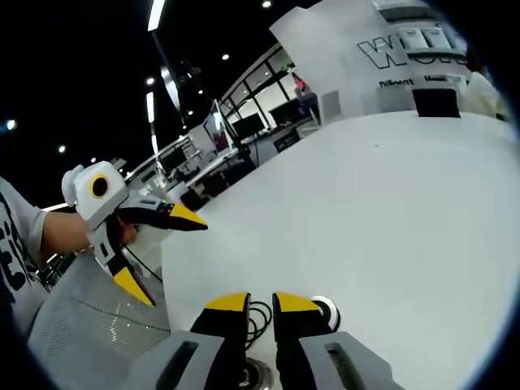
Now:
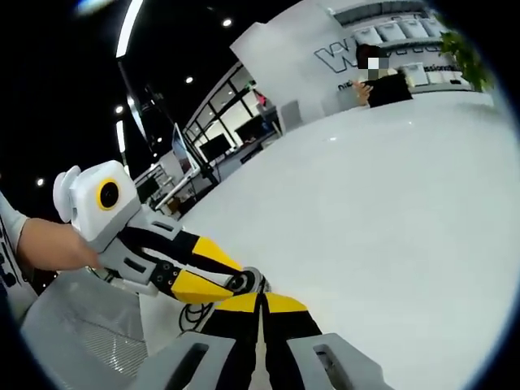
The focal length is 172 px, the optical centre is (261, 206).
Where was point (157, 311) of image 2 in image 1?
[190, 313]
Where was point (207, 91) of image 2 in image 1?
[243, 69]
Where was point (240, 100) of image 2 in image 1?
[276, 81]
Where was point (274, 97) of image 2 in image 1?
[314, 85]
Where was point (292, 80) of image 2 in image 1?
[334, 69]
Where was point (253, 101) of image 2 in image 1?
[291, 85]
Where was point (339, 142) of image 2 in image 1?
[393, 152]
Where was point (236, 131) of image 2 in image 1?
[271, 112]
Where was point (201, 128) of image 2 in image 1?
[234, 105]
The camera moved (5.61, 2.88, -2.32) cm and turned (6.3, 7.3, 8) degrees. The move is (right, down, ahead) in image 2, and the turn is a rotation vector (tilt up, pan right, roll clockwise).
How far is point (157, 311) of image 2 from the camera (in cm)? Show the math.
In image 1: (190, 313)
Lens distortion: too large to triangulate
Depth by eye ~ 18.6 cm
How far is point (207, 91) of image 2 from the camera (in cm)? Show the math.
In image 1: (243, 69)
Lens distortion: too large to triangulate
Depth by eye ~ 280.9 cm
